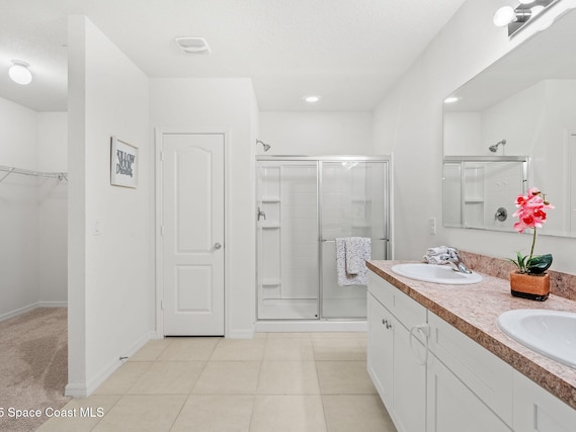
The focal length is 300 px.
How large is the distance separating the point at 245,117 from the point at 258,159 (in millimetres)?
449

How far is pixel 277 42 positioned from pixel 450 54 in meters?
1.25

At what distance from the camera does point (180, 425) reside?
1.72 meters

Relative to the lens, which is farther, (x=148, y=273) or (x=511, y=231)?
(x=148, y=273)

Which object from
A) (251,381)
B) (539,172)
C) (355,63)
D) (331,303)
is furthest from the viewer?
(331,303)

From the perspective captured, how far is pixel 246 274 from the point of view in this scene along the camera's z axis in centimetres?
292

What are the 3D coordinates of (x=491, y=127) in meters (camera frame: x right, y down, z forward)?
(1.11, -0.48, 1.61)

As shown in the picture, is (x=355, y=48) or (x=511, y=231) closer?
(x=511, y=231)

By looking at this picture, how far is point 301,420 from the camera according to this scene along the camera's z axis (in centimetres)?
175

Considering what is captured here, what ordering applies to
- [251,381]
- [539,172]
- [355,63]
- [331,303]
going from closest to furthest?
[539,172] < [251,381] < [355,63] < [331,303]

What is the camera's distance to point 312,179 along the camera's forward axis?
349cm

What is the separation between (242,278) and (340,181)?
149cm

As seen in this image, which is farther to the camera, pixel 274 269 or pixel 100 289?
pixel 274 269

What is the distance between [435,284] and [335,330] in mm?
1929

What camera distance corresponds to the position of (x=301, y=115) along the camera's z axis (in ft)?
12.9

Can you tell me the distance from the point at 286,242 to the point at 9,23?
3.00 meters

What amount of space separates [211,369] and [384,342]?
1386 millimetres

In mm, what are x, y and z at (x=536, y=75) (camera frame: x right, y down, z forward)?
(1123, -637, 1336)

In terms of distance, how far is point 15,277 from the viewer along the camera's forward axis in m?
3.48

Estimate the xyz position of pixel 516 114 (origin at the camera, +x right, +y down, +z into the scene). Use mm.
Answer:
(1117, -494, 1440)

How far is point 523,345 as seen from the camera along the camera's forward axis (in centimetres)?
75

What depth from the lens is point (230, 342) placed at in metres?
2.83

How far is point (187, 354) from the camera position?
8.47ft
